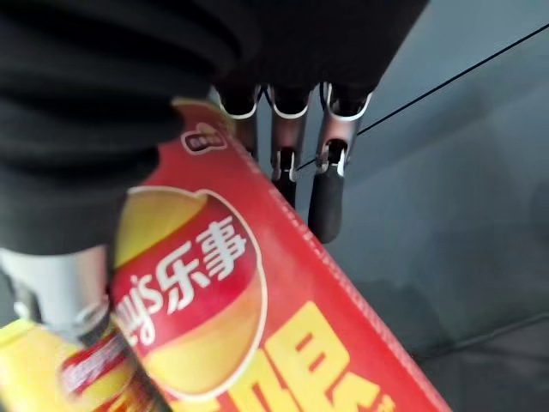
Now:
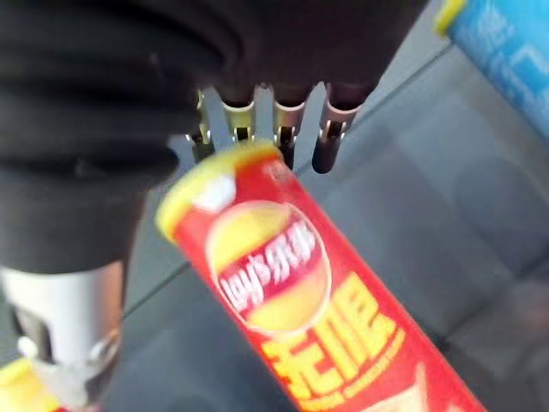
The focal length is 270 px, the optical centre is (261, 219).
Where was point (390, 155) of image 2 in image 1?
[474, 134]
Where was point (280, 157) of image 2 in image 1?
moved
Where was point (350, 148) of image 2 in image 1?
[427, 117]
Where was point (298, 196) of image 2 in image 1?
moved
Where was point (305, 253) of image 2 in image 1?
moved
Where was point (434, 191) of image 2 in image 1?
[511, 188]
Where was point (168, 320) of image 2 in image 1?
hidden
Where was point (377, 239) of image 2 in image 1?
[427, 227]
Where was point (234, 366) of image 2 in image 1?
hidden
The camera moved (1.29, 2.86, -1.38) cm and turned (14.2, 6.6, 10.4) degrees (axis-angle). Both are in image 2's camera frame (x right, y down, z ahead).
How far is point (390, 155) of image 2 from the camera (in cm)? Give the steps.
Same point in image 1: (474, 134)
Lens distortion: small
With the camera's turn undone = (474, 134) rotated by (-14.2, -6.6, -10.4) degrees = (407, 177)
Parallax in y = 177 − 155 = 22 px
Pixels from centre = 177 − 219 = -42 px
Depth = (focal length × move down − pixels from centre × move ahead) / parallax = (270 × 2.86 − (-42) × (-1.38)) / 22 = (772.2 − 57.96) / 22 = 714.24 / 22 = 32.5 cm
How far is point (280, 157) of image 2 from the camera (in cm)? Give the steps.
Same point in image 1: it moved, so can't triangulate
Estimated depth ≈ 11.9 cm
